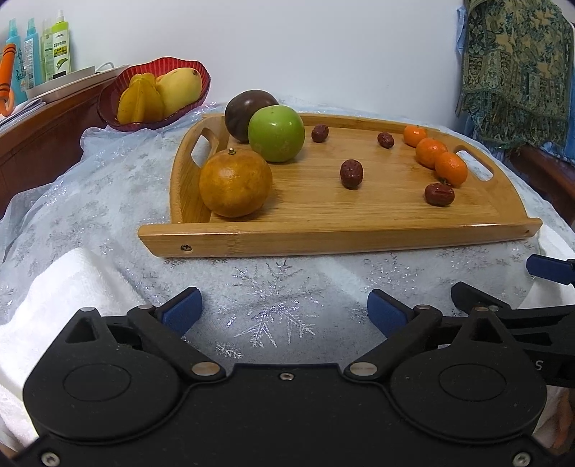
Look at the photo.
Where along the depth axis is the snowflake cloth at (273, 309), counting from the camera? About 6.1 inches
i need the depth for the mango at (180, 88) About 14.6 inches
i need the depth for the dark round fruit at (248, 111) About 10.8 inches
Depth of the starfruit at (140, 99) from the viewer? About 13.2 inches
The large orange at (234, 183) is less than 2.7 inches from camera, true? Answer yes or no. No
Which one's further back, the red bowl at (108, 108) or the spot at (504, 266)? The red bowl at (108, 108)
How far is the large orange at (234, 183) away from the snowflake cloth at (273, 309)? About 3.3 inches
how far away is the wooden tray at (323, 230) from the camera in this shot About 6.7 inches
